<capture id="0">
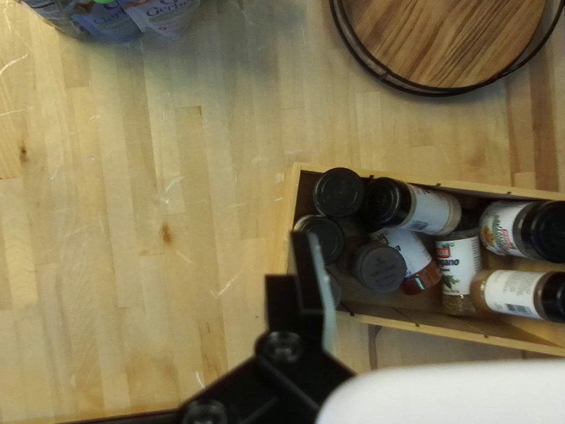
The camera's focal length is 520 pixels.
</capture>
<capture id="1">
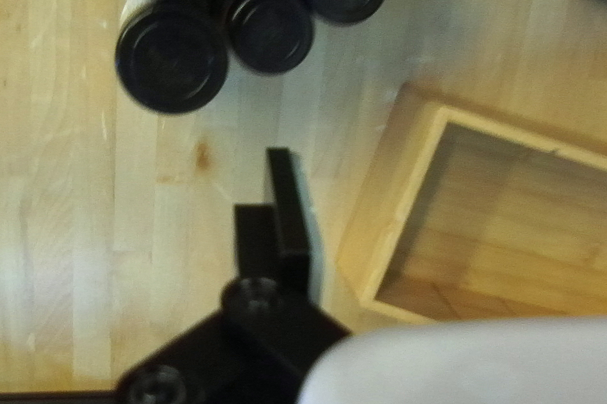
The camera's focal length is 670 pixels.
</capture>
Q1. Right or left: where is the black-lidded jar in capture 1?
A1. Left.

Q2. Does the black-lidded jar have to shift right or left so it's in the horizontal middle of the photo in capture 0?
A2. Left.

